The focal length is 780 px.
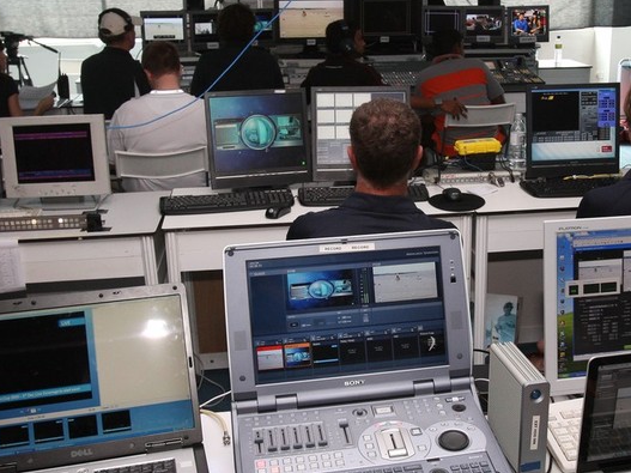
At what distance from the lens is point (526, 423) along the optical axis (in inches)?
61.0

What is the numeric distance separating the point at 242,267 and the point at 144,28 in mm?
5796

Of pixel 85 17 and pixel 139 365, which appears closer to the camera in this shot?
pixel 139 365

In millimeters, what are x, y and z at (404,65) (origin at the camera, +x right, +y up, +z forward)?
(723, 1390, 6265)

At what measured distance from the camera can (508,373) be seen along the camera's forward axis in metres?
1.59

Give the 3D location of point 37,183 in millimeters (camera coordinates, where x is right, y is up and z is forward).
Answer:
(-1207, 233, 3626)

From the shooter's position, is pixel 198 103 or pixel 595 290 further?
pixel 198 103

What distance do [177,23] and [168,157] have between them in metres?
3.48

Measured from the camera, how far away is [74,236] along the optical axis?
3434 millimetres

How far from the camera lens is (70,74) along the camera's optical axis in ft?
27.2

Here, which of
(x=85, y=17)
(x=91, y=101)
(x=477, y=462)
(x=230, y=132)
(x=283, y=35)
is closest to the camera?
(x=477, y=462)

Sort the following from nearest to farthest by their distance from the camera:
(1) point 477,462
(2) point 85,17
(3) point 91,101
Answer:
(1) point 477,462, (3) point 91,101, (2) point 85,17

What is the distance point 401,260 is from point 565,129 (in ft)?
7.46

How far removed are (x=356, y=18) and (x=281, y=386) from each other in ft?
16.3

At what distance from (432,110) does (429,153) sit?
2.01 ft

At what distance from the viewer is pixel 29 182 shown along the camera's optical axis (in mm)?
3629

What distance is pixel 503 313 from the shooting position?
3272 mm

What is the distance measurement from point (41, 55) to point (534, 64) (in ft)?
16.4

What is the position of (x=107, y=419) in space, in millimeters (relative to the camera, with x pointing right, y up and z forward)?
(-426, -380, 1691)

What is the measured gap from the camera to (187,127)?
13.0 ft

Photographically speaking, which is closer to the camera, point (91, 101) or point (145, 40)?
point (91, 101)

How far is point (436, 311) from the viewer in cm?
174

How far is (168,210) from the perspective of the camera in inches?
140
